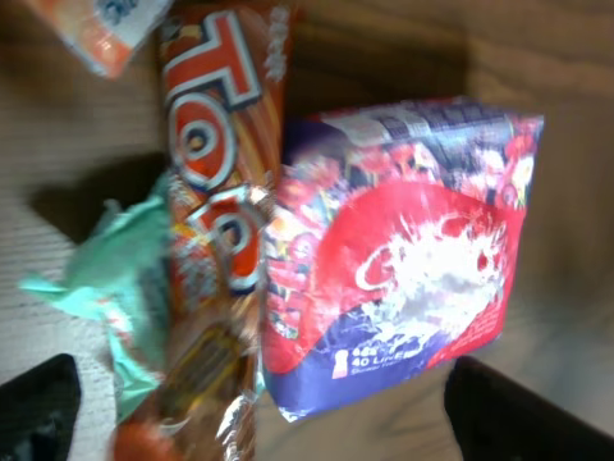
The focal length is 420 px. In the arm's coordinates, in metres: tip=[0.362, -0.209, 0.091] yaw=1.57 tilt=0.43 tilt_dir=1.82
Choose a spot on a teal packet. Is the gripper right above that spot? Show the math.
Teal packet: at (110, 288)
Spot straight below the gripper: (201, 293)
Offset right in the picture ≈ -0.026 m
Offset up in the picture ≈ -0.002 m
Picture right, in the arm's axes = (cos(yaw), sin(yaw)) = (cos(1.57), sin(1.57)) = (0.001, 1.000)
Picture up, in the arm's axes = (-sin(yaw), cos(yaw)) = (-1.000, 0.001)
Move = offset right · picture right + offset up · picture up = -0.026 · (0.001, 1.000) + (-0.002) · (-1.000, 0.001) = (0.002, -0.026) m
Target = tip + move = (0.362, -0.209) + (0.002, -0.026) = (0.364, -0.235) m
Length of the move = √(0.002² + (-0.026)²) = 0.026 m
Lined up (within 0.02 m)? 0.026 ≥ 0.02, so no
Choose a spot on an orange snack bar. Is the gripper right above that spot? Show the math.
Orange snack bar: at (221, 192)
Spot straight below the gripper: (201, 293)
Offset right in the picture ≈ 0.009 m
Offset up in the picture ≈ 0.031 m
Picture right, in the arm's axes = (cos(yaw), sin(yaw)) = (cos(1.57), sin(1.57)) = (0.001, 1.000)
Picture up, in the arm's axes = (-sin(yaw), cos(yaw)) = (-1.000, 0.001)
Move = offset right · picture right + offset up · picture up = 0.009 · (0.001, 1.000) + 0.031 · (-1.000, 0.001) = (-0.031, 0.009) m
Target = tip + move = (0.362, -0.209) + (-0.031, 0.009) = (0.331, -0.200) m
Length of the move = √((-0.031)² + 0.009²) = 0.032 m
Lined up (within 0.02 m)? 0.032 ≥ 0.02, so no
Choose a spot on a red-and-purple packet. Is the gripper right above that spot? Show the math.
Red-and-purple packet: at (404, 250)
Spot straight below the gripper: (201, 293)
Offset right in the picture ≈ 0.077 m
Offset up in the picture ≈ 0.004 m
Picture right, in the arm's axes = (cos(yaw), sin(yaw)) = (cos(1.57), sin(1.57)) = (0.001, 1.000)
Picture up, in the arm's axes = (-sin(yaw), cos(yaw)) = (-1.000, 0.001)
Move = offset right · picture right + offset up · picture up = 0.077 · (0.001, 1.000) + 0.004 · (-1.000, 0.001) = (-0.004, 0.077) m
Target = tip + move = (0.362, -0.209) + (-0.004, 0.077) = (0.358, -0.132) m
Length of the move = √((-0.004)² + 0.077²) = 0.077 m
Lined up (within 0.02 m)? 0.077 ≥ 0.02, so no
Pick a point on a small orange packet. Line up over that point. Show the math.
Small orange packet: at (97, 27)
Spot straight below the gripper: (201, 293)
Offset right in the picture ≈ -0.021 m
Offset up in the picture ≈ 0.078 m
Picture right, in the arm's axes = (cos(yaw), sin(yaw)) = (cos(1.57), sin(1.57)) = (0.001, 1.000)
Picture up, in the arm's axes = (-sin(yaw), cos(yaw)) = (-1.000, 0.001)
Move = offset right · picture right + offset up · picture up = -0.021 · (0.001, 1.000) + 0.078 · (-1.000, 0.001) = (-0.078, -0.021) m
Target = tip + move = (0.362, -0.209) + (-0.078, -0.021) = (0.284, -0.230) m
Length of the move = √((-0.078)² + (-0.021)²) = 0.081 m
Lined up before moving (within 0.02 m)? 0.081 ≥ 0.02, so no
